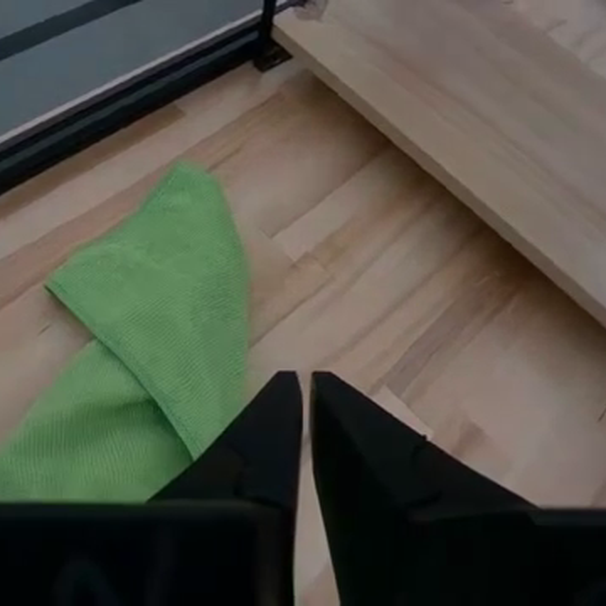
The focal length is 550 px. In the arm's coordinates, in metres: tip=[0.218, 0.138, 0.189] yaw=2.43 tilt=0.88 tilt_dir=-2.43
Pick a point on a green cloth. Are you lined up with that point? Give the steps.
Green cloth: at (140, 404)
Spot straight below the gripper: (215, 535)
Offset right in the picture ≈ -0.044 m
Offset up in the picture ≈ 0.057 m
Picture right, in the arm's axes = (cos(yaw), sin(yaw)) = (cos(2.43), sin(2.43)) = (-0.757, 0.653)
Picture up, in the arm's axes = (-sin(yaw), cos(yaw)) = (-0.653, -0.757)
Move = offset right × picture right + offset up × picture up = -0.044 × (-0.757, 0.653) + 0.057 × (-0.653, -0.757) = (-0.004, -0.072) m
Target = tip + move = (0.218, 0.138) + (-0.004, -0.072) = (0.214, 0.066) m
Distance to move = √((-0.004)² + (-0.072)²) = 0.072 m
Lined up (within 0.02 m)? 0.072 ≥ 0.02, so no
